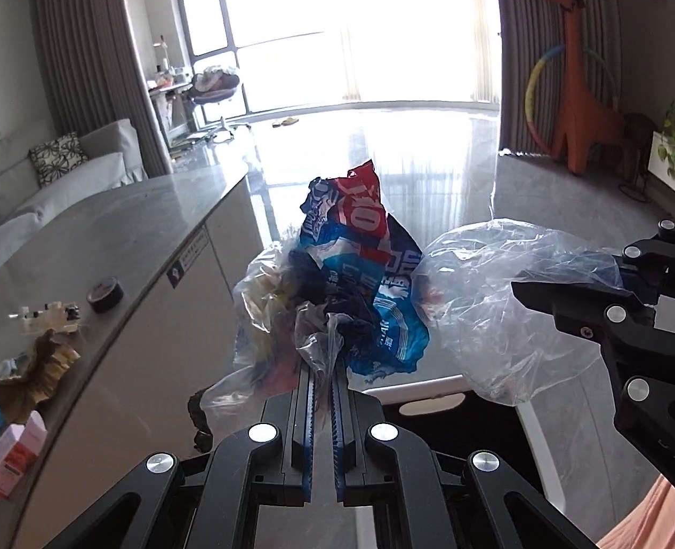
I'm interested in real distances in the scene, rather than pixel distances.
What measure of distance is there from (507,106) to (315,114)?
2.26 meters

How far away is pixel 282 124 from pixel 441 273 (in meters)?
3.31

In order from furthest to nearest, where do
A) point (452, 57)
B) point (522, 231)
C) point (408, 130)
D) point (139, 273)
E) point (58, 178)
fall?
point (452, 57) > point (408, 130) > point (58, 178) > point (139, 273) > point (522, 231)

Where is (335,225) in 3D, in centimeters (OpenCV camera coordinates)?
(-0.1, -2.2, 14.9)

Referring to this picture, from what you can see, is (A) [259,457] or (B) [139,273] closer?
(A) [259,457]

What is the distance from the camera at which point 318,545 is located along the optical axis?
40.7 centimetres

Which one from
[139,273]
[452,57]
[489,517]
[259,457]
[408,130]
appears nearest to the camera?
[489,517]

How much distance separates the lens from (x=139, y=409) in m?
0.31

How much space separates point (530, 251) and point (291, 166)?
6.454ft

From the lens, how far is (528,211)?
1.19 metres

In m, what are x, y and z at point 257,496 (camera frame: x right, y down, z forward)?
(-0.018, 0.052, 0.063)

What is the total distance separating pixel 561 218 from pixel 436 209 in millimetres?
553

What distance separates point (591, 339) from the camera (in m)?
0.08

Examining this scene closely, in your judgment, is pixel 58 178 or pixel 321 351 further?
pixel 58 178

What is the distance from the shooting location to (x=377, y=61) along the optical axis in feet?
10.04

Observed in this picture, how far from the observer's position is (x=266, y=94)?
3.46 meters

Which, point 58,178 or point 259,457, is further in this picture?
point 58,178

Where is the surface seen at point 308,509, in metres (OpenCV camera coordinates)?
(-0.045, 0.406, 0.462)

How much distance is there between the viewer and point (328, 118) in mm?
3092

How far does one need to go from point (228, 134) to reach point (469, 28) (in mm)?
2915

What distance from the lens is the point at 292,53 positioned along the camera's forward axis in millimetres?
3132

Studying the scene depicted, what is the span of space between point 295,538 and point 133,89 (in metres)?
2.51

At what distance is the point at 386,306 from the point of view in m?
0.15
